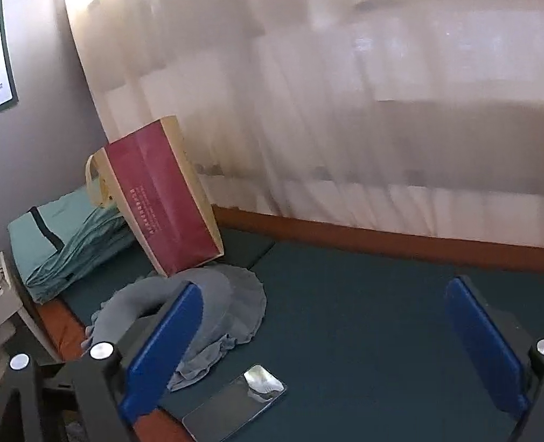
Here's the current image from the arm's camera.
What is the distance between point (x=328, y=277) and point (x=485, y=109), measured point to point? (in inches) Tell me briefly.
A string stretched from point (x=328, y=277) to point (x=485, y=109) would measure 17.5 inches.

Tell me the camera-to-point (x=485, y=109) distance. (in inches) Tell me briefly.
The distance between the lens and point (x=485, y=109) is 18.1 inches.

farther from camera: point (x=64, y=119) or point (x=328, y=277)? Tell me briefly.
Of point (x=64, y=119) and point (x=328, y=277), the camera is farther from point (x=64, y=119).

